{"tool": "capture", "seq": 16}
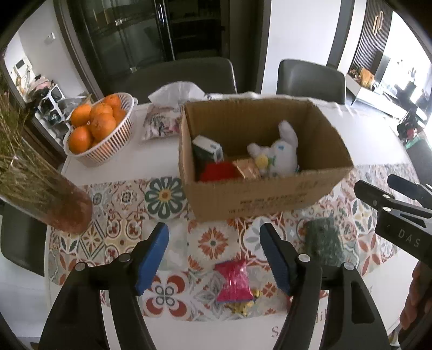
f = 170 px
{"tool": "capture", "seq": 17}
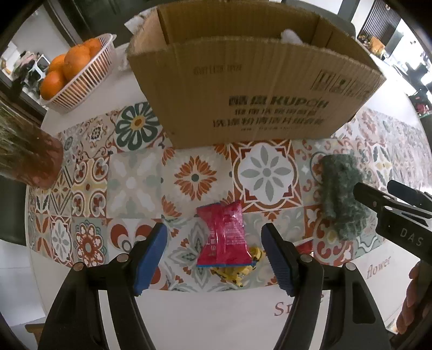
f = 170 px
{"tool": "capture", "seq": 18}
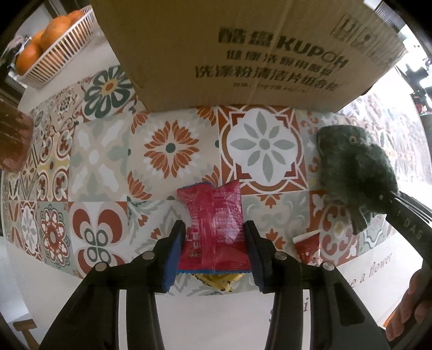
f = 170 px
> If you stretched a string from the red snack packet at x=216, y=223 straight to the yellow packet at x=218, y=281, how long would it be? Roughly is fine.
Around 2 inches, point to point.
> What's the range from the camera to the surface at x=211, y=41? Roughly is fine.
Maybe 3 inches.
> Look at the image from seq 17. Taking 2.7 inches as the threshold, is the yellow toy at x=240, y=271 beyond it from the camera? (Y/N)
Y
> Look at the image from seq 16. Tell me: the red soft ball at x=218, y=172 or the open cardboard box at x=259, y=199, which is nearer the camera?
It's the open cardboard box.
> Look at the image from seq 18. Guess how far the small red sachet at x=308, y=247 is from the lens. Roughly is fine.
5 inches.
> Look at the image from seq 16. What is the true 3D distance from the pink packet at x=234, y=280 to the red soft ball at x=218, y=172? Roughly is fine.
Roughly 7 inches in a straight line.
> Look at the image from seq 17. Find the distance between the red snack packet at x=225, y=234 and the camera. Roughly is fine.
The camera is 6 inches from the red snack packet at x=225, y=234.
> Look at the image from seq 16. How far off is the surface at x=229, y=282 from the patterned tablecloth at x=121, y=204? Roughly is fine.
11 inches
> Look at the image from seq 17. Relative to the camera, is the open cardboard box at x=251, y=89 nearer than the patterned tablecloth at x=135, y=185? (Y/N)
Y
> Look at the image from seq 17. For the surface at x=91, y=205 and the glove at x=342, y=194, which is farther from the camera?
I'd go with the surface at x=91, y=205.
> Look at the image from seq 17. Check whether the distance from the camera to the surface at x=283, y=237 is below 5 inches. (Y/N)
N
